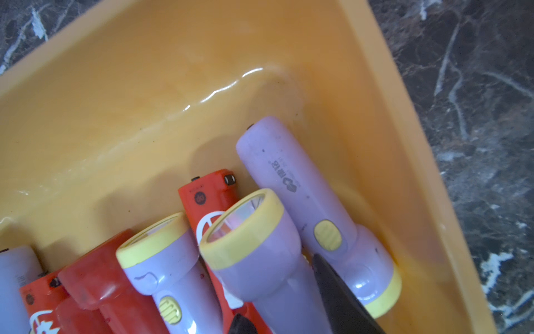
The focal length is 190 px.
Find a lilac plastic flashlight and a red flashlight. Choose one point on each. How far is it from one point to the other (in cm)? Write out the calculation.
Lilac plastic flashlight: pixel (280, 167), depth ≈ 10.5 cm
Red flashlight: pixel (95, 281), depth ≈ 12.1 cm
Difference across the image ≈ 13.7 cm
Depth difference = 12.1 − 10.5 = 1.6 cm
Distance = √(difference across the image² + depth difference²) = √(13.7² + 1.6²) = 13.8 cm
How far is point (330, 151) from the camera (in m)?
0.128
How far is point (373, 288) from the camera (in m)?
0.098
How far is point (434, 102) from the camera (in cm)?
13.3
